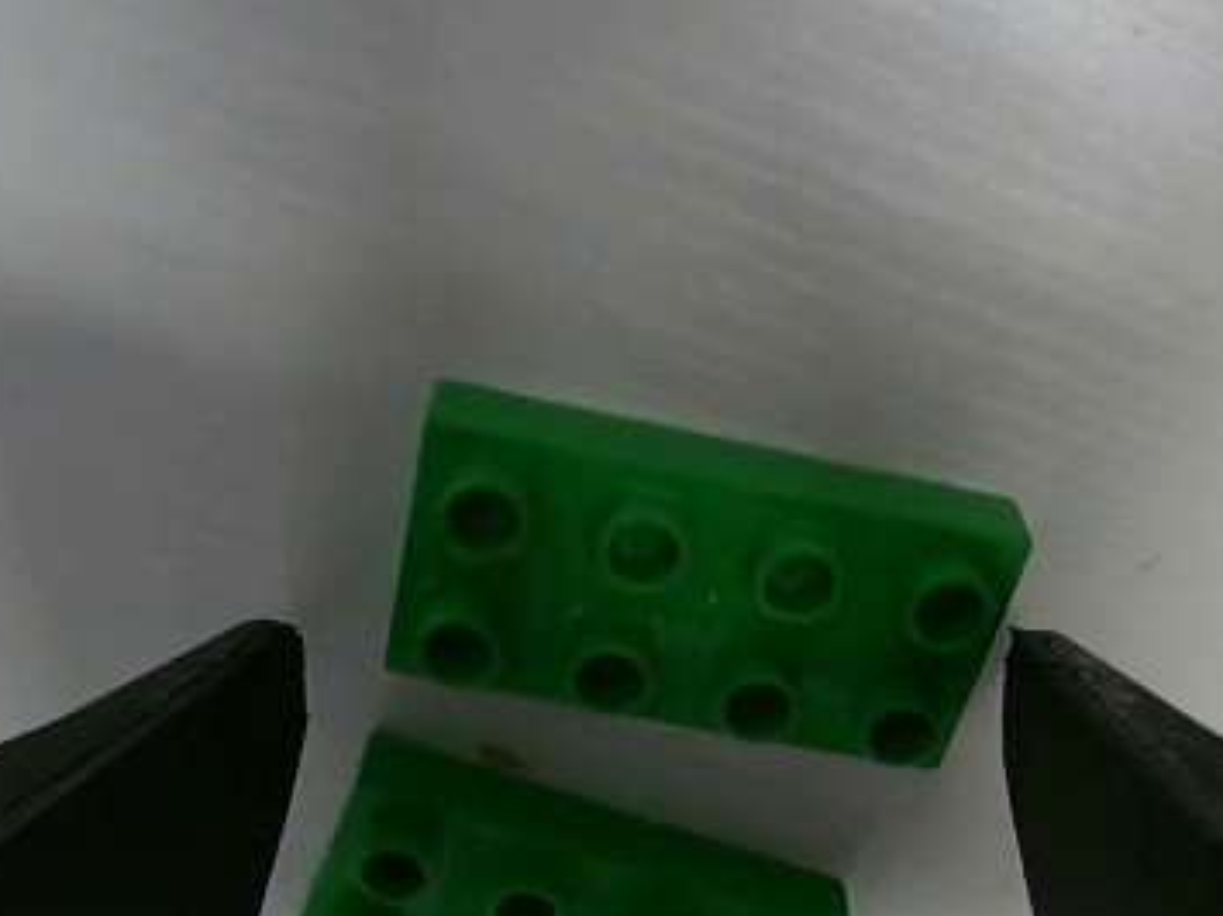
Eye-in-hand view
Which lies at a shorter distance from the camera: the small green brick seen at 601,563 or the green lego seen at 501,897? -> Measured from the camera, the closer of the small green brick seen at 601,563 and the green lego seen at 501,897 is the small green brick.
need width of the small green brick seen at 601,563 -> Edge to edge, the small green brick seen at 601,563 spans 3 centimetres.
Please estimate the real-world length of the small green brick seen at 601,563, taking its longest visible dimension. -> The true length of the small green brick seen at 601,563, not its pixel size, is 6 centimetres.
